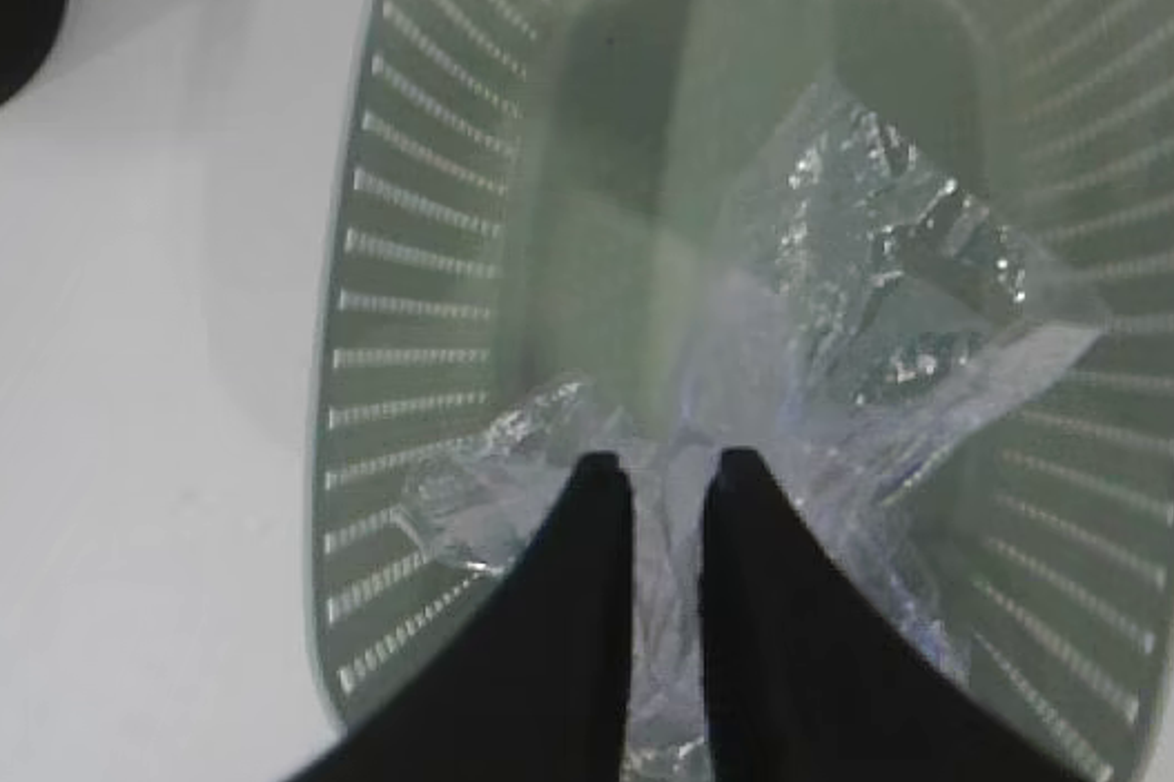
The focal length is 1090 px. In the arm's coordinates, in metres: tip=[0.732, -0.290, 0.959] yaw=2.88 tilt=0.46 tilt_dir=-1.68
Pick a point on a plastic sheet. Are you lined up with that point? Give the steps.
Plastic sheet: at (914, 297)
Spot straight below the gripper: (697, 373)
Gap right in the image ≈ 0.055 m
Gap up in the image ≈ 0.019 m
Image right, in the arm's axes = (cos(yaw), sin(yaw)) = (cos(2.88), sin(2.88)) = (-0.966, 0.259)
Image up, in the arm's axes = (-sin(yaw), cos(yaw)) = (-0.259, -0.966)
Move = gap right × image right + gap up × image up = 0.055 × (-0.966, 0.259) + 0.019 × (-0.259, -0.966) = (-0.058, -0.004) m
Target = tip + move = (0.732, -0.290) + (-0.058, -0.004) = (0.674, -0.294) m
Length of the move = √((-0.058)² + (-0.004)²) = 0.058 m
Lined up (within 0.02 m)? 0.058 ≥ 0.02, so no
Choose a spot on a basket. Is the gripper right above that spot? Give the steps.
Basket: at (402, 208)
Spot straight below the gripper: (697, 373)
Gap right in the image ≈ -0.062 m
Gap up in the image ≈ 0.039 m
Image right, in the arm's axes = (cos(yaw), sin(yaw)) = (cos(2.88), sin(2.88)) = (-0.966, 0.259)
Image up, in the arm's axes = (-sin(yaw), cos(yaw)) = (-0.259, -0.966)
Move = gap right × image right + gap up × image up = -0.062 × (-0.966, 0.259) + 0.039 × (-0.259, -0.966) = (0.050, -0.054) m
Target = tip + move = (0.732, -0.290) + (0.050, -0.054) = (0.782, -0.344) m
Length of the move = √(0.050² + (-0.054)²) = 0.074 m
Lined up (within 0.02 m)? 0.074 ≥ 0.02, so no
